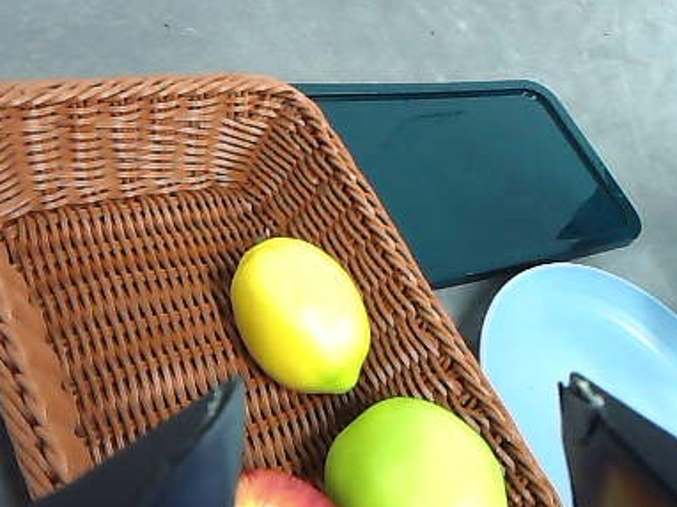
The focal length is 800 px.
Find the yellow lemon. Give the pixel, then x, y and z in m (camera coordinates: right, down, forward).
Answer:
(300, 316), at (-0.016, 0.027, 0.352)

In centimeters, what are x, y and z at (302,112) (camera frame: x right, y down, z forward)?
(-1.9, -7.6, 43.7)

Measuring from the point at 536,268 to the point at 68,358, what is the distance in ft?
0.90

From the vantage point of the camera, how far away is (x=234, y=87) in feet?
1.39

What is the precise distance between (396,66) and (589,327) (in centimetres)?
24.2

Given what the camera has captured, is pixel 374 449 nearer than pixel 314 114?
Yes

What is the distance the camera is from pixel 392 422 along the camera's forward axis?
0.33 m

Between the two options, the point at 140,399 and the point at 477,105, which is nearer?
the point at 140,399

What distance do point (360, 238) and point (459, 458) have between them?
13.6cm

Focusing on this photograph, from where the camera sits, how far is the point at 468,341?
1.541 feet

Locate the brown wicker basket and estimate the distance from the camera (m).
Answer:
[93,153], 0.402 m

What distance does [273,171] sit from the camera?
0.45 m

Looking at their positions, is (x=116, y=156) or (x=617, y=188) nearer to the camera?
(x=116, y=156)

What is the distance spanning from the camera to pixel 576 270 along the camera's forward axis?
507mm

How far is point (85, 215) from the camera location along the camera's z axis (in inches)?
16.01

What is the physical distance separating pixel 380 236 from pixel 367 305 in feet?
0.12

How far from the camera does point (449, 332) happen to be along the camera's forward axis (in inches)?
15.07

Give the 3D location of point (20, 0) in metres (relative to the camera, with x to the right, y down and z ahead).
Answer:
(-0.187, -0.149, 0.493)

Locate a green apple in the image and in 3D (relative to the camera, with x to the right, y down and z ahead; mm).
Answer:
[422, 499], at (32, 92, 303)

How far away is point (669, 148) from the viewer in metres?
0.70
